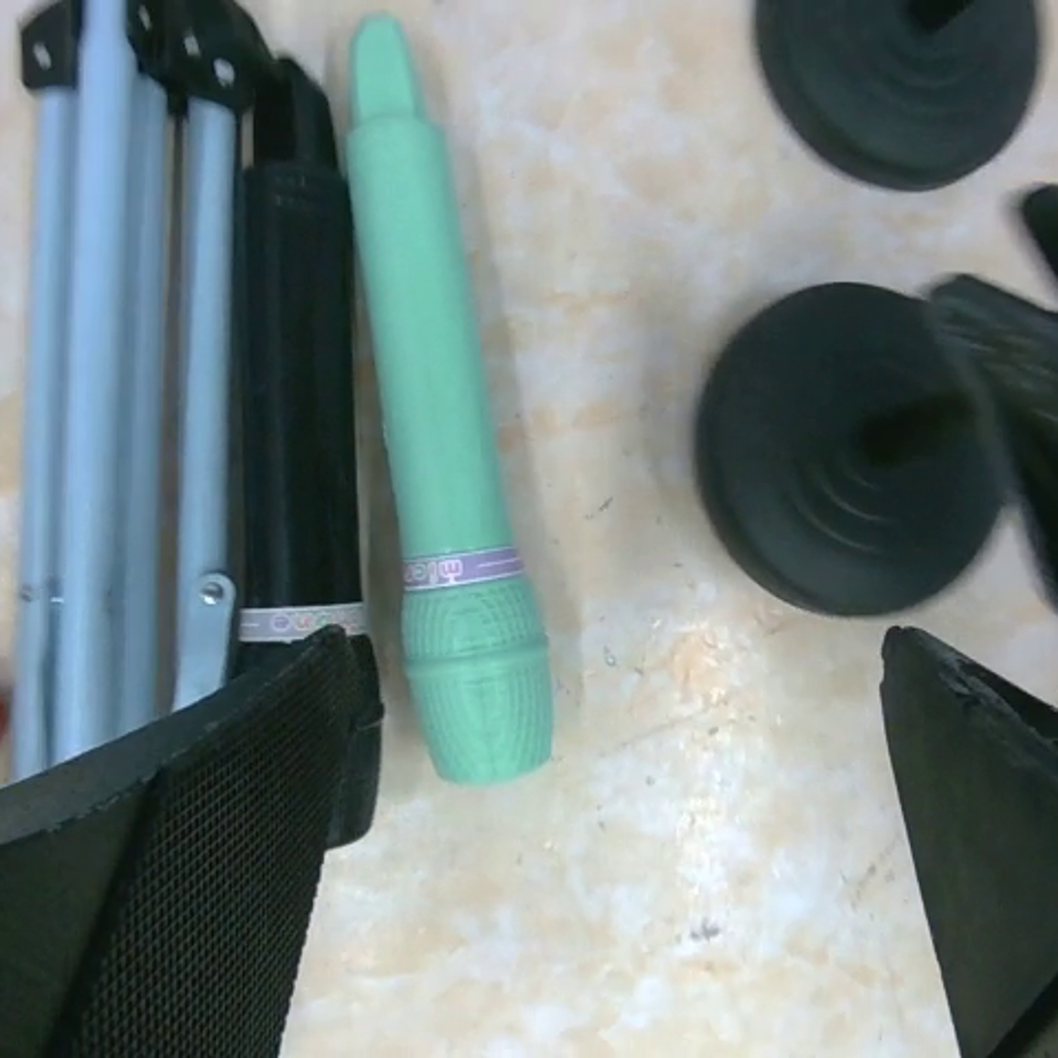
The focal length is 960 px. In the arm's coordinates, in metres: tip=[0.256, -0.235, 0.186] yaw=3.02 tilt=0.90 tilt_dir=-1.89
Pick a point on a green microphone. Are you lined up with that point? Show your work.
Green microphone: pixel (470, 607)
Spot straight below the gripper: (502, 596)
Gap right in the picture ≈ -0.010 m
Gap up in the picture ≈ -0.003 m
Picture right, in the arm's axes = (cos(yaw), sin(yaw)) = (cos(3.02), sin(3.02)) = (-0.993, 0.121)
Picture up, in the arm's axes = (-sin(yaw), cos(yaw)) = (-0.121, -0.993)
Move = gap right × picture right + gap up × picture up = -0.010 × (-0.993, 0.121) + (-0.003) × (-0.121, -0.993) = (0.010, 0.002) m
Target = tip + move = (0.256, -0.235) + (0.010, 0.002) = (0.266, -0.233) m
Distance to move = √(0.010² + 0.002²) = 0.010 m
Lined up (within 0.02 m)? 0.010 < 0.02, so yes
